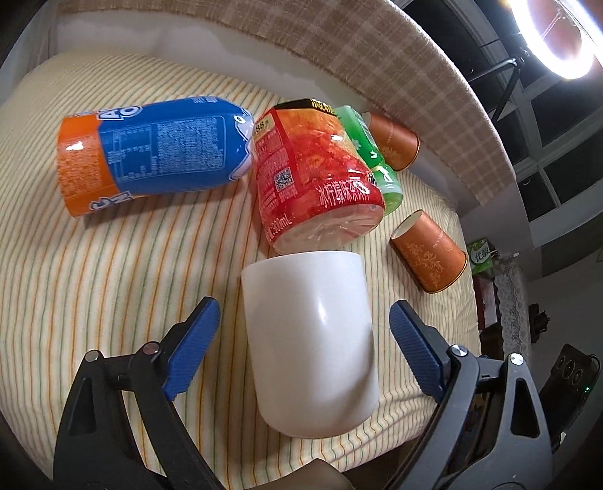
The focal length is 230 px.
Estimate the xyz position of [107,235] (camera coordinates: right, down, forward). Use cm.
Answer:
(-12.5, -0.2, 11.0)

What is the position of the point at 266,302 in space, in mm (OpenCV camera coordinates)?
(-17, 29, 104)

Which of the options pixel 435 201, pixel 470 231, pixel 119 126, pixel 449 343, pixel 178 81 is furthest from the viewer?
pixel 470 231

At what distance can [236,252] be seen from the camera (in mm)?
158

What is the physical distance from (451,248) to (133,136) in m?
0.298

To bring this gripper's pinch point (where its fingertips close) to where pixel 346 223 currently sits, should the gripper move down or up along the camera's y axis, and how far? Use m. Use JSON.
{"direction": "up", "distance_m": 0.044}

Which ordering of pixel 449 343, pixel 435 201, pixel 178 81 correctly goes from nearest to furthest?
1. pixel 178 81
2. pixel 449 343
3. pixel 435 201

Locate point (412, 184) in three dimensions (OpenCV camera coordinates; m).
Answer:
(0.191, -0.094, 0.367)

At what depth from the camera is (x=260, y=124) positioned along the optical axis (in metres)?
0.152

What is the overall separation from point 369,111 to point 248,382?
341 mm

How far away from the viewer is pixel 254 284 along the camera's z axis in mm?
111

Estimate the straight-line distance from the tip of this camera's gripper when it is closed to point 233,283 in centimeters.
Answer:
5.0

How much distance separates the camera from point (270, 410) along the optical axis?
0.301 feet

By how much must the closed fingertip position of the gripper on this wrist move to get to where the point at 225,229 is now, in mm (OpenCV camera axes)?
(-55, -41, 30)

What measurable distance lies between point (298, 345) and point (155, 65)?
0.317 metres

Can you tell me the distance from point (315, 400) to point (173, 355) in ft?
0.208

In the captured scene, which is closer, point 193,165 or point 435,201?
point 193,165

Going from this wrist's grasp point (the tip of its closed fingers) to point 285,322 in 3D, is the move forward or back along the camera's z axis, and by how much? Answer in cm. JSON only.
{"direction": "back", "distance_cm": 3.3}

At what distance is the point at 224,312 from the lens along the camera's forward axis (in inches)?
5.46

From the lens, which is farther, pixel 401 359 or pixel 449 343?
pixel 449 343

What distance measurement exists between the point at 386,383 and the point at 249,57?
392 millimetres

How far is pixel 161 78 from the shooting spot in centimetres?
17.3

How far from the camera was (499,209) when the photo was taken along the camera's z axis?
1.599ft

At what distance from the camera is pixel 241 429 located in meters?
0.109

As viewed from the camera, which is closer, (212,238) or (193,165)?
(193,165)

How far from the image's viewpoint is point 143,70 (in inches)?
6.40

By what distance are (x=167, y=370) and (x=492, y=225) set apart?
2.780ft
